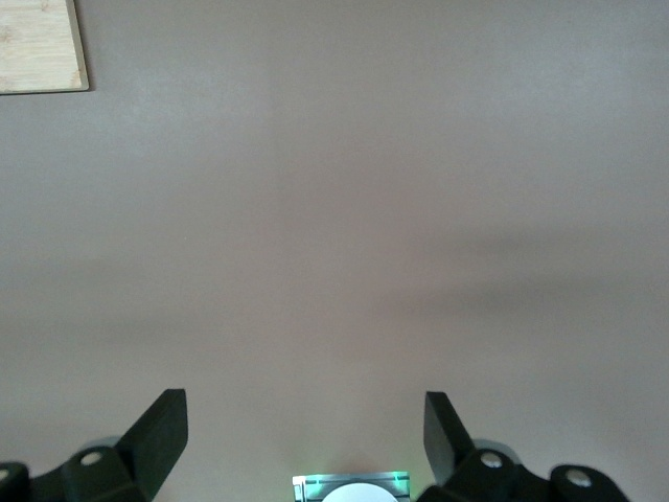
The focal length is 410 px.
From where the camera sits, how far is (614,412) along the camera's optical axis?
651 mm

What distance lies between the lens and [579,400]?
0.65 metres

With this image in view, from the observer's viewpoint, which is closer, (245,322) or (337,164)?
(337,164)

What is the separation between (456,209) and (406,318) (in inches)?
6.94

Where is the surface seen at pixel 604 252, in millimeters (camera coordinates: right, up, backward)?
(389, 0, -583)

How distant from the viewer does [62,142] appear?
1.779 feet

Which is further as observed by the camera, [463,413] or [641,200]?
[463,413]

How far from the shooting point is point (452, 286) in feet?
1.96

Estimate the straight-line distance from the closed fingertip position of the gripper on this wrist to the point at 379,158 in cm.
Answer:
43.5

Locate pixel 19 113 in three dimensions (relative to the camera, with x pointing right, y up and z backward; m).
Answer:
(-0.422, 0.185, -0.533)

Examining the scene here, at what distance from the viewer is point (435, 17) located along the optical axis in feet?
1.66

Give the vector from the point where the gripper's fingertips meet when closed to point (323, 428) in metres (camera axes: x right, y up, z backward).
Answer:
(-0.011, -0.226, -0.493)

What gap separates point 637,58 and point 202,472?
0.89 meters

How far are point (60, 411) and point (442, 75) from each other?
77.1 cm

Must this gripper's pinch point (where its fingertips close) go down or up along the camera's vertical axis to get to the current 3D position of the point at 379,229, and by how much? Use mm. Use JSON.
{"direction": "up", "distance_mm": 92}

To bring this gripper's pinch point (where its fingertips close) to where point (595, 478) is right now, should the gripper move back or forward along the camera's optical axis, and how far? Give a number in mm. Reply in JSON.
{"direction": "back", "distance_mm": 71}

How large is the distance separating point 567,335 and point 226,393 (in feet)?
1.77

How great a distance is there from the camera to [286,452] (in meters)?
0.67

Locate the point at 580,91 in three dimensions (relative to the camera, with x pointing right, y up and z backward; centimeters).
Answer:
(32.1, 21.3, -52.8)

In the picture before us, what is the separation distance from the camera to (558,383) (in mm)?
637

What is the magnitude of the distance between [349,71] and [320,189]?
0.16 meters

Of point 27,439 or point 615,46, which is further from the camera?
point 27,439

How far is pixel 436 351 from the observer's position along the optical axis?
623mm

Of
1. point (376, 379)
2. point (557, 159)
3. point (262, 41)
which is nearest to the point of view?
point (262, 41)

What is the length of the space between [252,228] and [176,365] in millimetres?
253

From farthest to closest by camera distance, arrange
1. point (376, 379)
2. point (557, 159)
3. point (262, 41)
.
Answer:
point (376, 379) → point (557, 159) → point (262, 41)

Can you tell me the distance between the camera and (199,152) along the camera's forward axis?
1.792 ft
